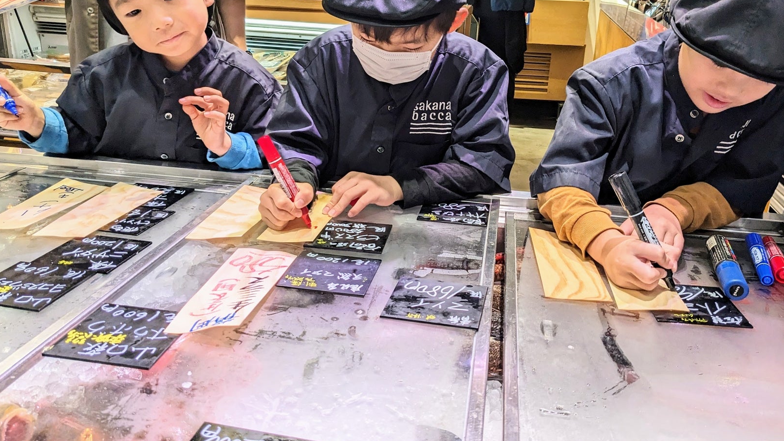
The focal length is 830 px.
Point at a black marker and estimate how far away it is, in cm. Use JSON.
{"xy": [638, 216], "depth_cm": 97.8}
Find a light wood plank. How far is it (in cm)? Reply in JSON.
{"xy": [44, 204], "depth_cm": 109.4}
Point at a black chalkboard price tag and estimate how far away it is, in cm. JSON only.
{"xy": [54, 273], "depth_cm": 92.9}
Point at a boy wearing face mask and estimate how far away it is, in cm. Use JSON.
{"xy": [391, 84], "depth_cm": 121.6}
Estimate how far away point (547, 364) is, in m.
0.806
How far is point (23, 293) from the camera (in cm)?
89.2
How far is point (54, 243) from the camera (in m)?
0.995
